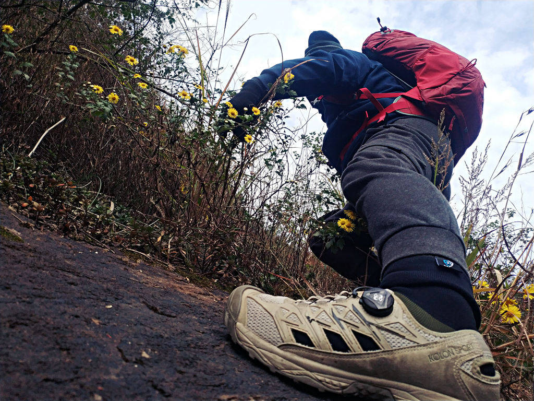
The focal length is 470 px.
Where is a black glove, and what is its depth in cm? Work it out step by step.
Location: (240, 105)
Opposite edges: (225, 136), (255, 83)
Apparent size = √((255 - 225)² + (136 - 83)²) = 61 px
True size ≈ 20.3 cm
Distance from the camera = focal length · true size / apparent size = 470 · 20.3 / 61 = 156.4 cm
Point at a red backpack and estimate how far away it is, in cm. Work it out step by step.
Location: (428, 84)
Opposite edges: (367, 38), (481, 124)
Apparent size = √((481 - 367)² + (124 - 38)²) = 143 px
True size ≈ 42.7 cm
Distance from the camera = focal length · true size / apparent size = 470 · 42.7 / 143 = 140.3 cm
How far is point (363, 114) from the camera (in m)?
1.50
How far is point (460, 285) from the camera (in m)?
0.93
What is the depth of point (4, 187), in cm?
123.7
